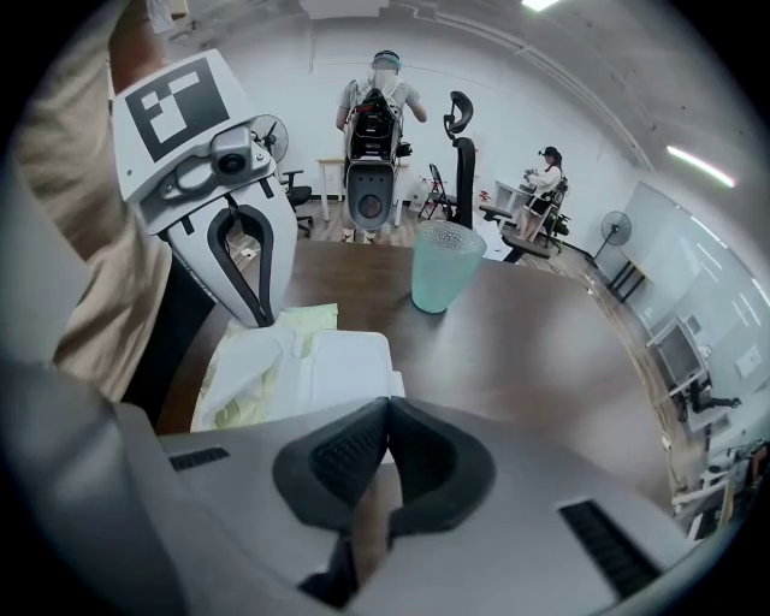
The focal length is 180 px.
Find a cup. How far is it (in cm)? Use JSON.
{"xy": [448, 250], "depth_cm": 16.3}
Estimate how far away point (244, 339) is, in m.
0.119
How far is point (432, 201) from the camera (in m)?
2.273
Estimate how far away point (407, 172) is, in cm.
236.6
